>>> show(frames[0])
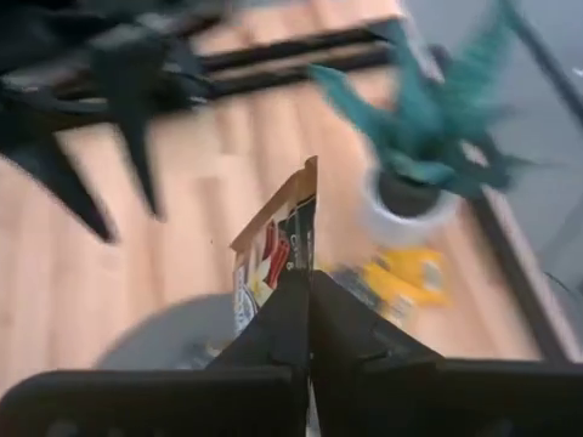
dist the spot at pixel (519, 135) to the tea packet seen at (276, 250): 171.4 cm
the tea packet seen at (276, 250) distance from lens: 12.2 cm
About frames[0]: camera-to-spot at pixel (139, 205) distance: 50.5 cm
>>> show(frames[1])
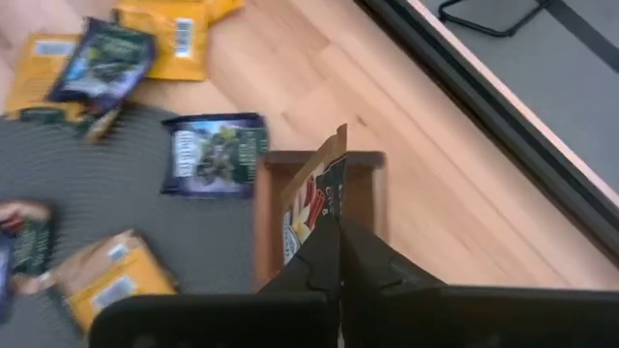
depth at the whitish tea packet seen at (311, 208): 12.4 cm
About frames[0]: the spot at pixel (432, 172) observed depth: 28.3 cm
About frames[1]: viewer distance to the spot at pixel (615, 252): 21.7 cm
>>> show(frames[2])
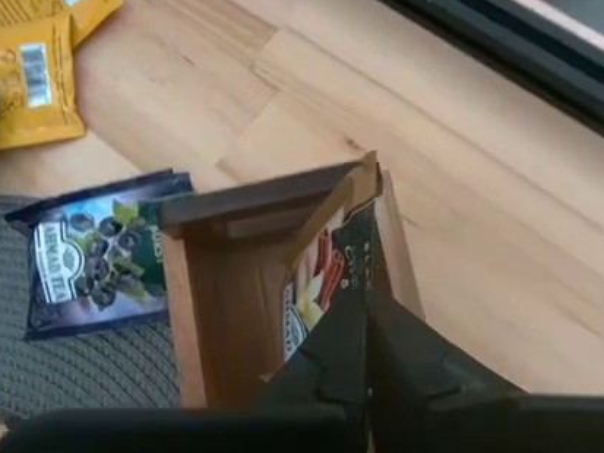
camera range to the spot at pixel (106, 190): 20.5 cm
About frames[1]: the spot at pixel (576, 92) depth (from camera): 110.3 cm
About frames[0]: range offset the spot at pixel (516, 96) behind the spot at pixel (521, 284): 120.2 cm
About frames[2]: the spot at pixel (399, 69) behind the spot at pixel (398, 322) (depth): 12.8 cm
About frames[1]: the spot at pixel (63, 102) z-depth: 23.6 cm
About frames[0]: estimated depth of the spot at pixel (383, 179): 43.6 cm
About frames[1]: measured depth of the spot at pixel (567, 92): 110.3 cm
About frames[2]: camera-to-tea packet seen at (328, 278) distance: 11.8 cm
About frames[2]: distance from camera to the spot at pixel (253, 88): 22.2 cm
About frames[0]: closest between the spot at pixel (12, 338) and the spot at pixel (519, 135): the spot at pixel (12, 338)
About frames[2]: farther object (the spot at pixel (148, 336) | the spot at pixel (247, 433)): the spot at pixel (148, 336)
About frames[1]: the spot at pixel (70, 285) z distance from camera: 22.0 cm
